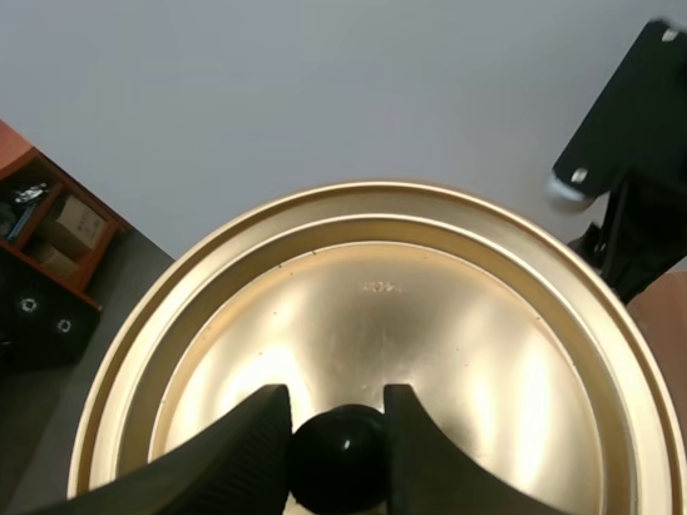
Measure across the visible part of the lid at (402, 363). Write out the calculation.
Physical span ≈ 14.8 cm
Endpoints: (126, 321), (669, 404)
Span in pixels = sqrt((669 - 126)^2 + (404 - 321)^2) = 549 px
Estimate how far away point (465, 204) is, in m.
0.144
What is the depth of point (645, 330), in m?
0.502
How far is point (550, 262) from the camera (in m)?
0.136
